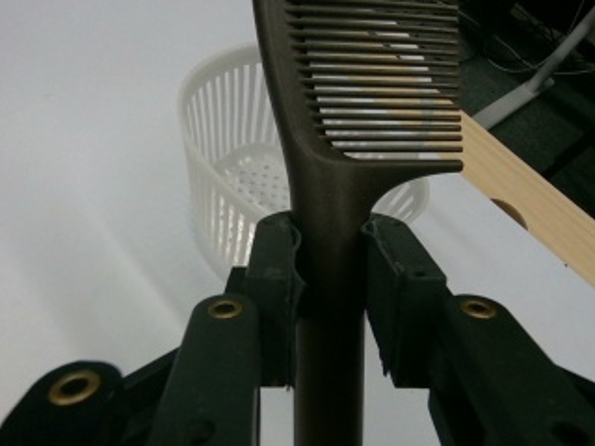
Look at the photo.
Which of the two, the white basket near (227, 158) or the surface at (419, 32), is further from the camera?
The white basket near (227, 158) is further.
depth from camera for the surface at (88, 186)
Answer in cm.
Depth: 27.3 centimeters.
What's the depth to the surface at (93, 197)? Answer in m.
That's 0.270 meters.
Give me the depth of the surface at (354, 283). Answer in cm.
8.7 centimeters from the camera.
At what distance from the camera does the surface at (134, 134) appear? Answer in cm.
It's 30.2 centimeters away.
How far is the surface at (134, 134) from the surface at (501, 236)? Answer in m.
It comes to 0.291 meters.
